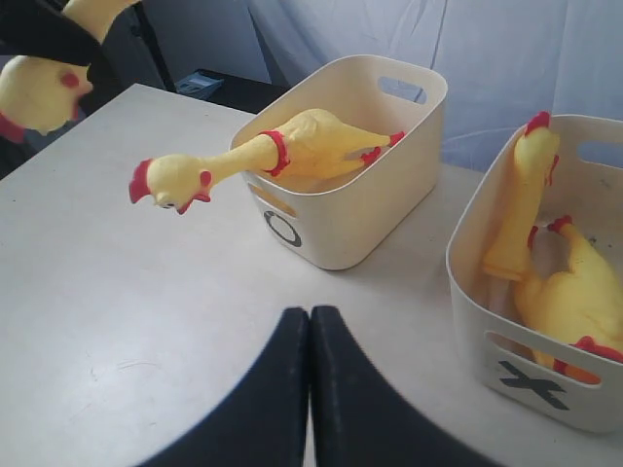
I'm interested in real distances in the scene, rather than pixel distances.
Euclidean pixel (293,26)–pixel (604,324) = 81.8 cm
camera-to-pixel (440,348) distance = 49.1 cm
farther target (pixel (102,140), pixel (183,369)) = pixel (102,140)
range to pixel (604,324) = 37.2 cm
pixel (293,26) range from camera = 98.9 cm
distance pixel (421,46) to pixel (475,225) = 41.5 cm
